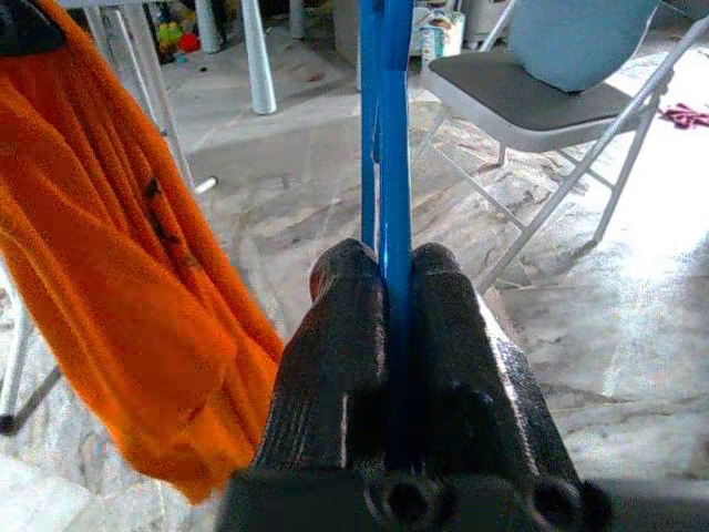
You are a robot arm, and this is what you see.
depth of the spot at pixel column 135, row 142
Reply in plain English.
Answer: I'd estimate 240 millimetres.
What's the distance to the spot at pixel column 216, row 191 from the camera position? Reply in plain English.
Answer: Maybe 1244 millimetres.
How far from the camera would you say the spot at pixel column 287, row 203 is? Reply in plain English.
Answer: The spot at pixel column 287, row 203 sits about 1212 millimetres away.
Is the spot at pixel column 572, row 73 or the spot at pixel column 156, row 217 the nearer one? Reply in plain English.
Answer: The closer one is the spot at pixel column 156, row 217.
